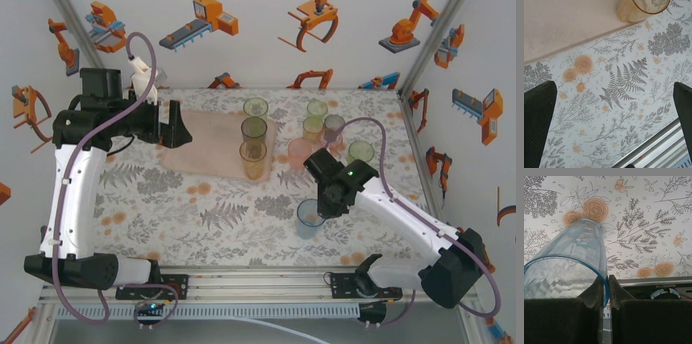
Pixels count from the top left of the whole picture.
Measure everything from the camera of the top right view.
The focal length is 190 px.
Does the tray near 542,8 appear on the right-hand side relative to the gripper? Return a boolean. false
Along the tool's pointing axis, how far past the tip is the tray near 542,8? Roughly 295 millimetres.
